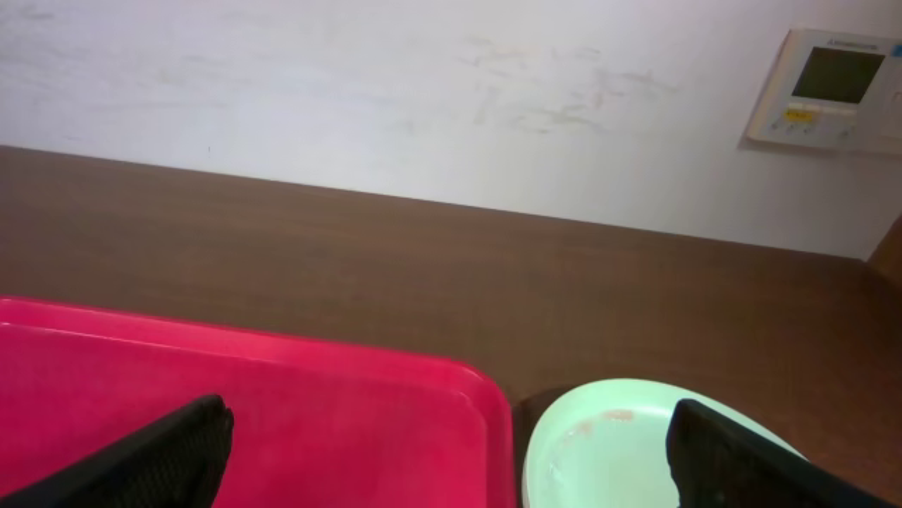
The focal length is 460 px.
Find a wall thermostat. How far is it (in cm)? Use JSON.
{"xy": [832, 92], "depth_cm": 51.7}
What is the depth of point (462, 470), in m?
0.273
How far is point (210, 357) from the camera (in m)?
0.328
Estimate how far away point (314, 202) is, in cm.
57.6
